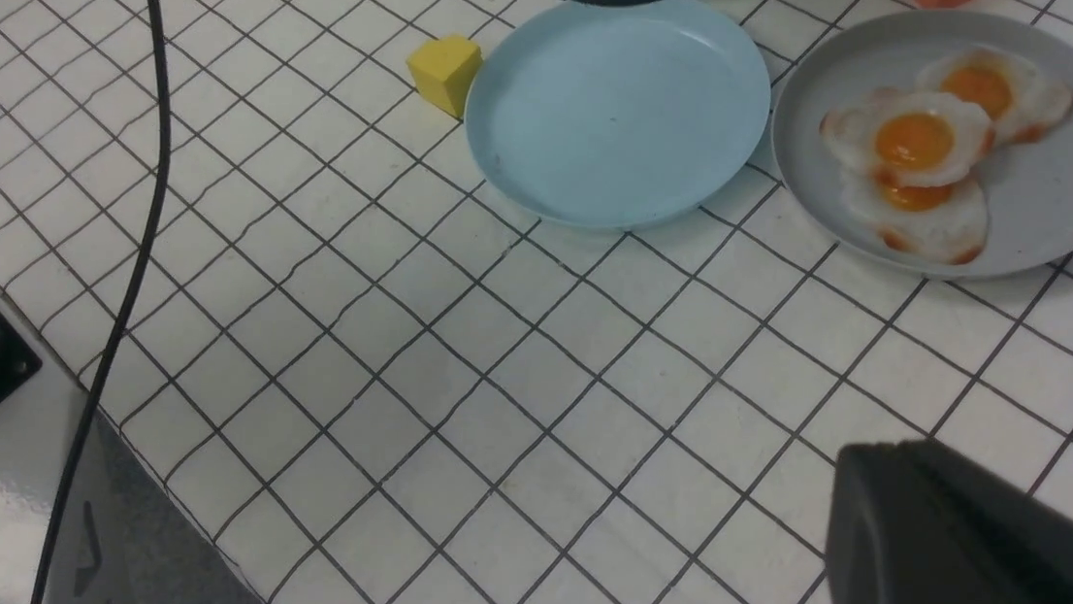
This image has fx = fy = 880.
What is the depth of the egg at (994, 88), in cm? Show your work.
True size ≈ 7.2 cm
Opposite edges: (949, 57), (1052, 128)
Size in the image = sqrt((1052 - 949)^2 + (128 - 57)^2) = 125 px
Distance from the camera = focal length * true size / size in the image = 880 * 7.2 / 125 = 50.7 cm
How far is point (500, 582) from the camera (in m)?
0.425
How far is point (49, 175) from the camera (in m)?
0.619
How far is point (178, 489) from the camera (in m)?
0.478
